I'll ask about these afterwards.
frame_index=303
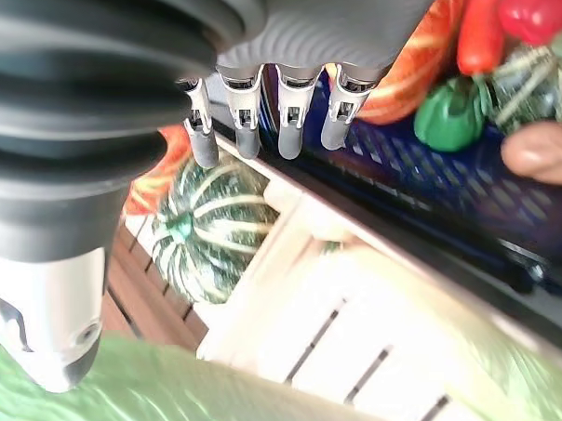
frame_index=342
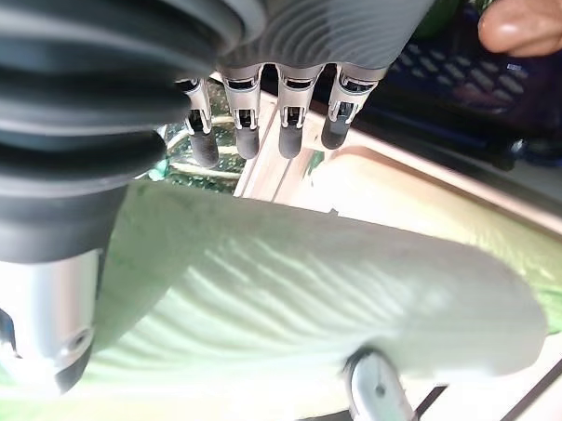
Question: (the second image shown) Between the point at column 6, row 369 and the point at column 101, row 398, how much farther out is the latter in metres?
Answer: 0.025

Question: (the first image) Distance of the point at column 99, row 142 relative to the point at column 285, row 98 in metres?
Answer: 0.117

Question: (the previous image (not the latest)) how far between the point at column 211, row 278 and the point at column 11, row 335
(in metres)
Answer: 0.309

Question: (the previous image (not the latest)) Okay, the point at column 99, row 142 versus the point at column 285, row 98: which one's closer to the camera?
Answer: point at column 99, row 142

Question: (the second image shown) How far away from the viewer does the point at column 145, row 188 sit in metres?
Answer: 0.093

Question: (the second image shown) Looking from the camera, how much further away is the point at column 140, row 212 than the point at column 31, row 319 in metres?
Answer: 0.033

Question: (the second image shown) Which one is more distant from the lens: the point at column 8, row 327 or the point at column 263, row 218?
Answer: point at column 263, row 218

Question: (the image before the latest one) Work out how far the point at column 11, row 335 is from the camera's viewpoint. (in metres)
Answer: 0.060

